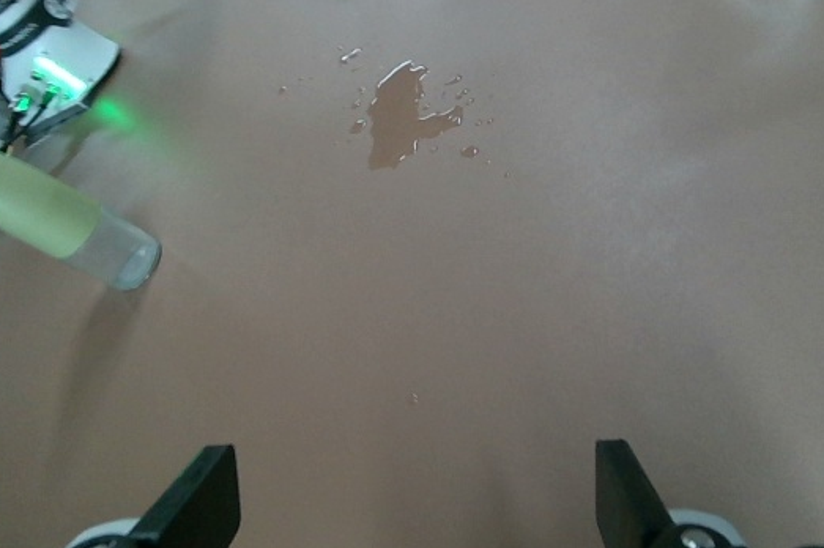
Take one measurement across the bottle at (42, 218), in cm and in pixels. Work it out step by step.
Real span ≈ 6.7 cm
Edges: (30, 243), (61, 183)
Span in pixels = √((61 - 30)² + (243 - 183)²) = 68 px
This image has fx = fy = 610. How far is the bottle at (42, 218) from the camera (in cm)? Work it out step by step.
Distance = focal length × real span / span in pixels = 610 × 6.7 / 68 = 60.1 cm
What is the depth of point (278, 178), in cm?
69.2
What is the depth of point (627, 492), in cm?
12.2
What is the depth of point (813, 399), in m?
0.35
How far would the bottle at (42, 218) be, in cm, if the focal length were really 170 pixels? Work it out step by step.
Distance = focal length × real span / span in pixels = 170 × 6.7 / 68 = 16.8 cm
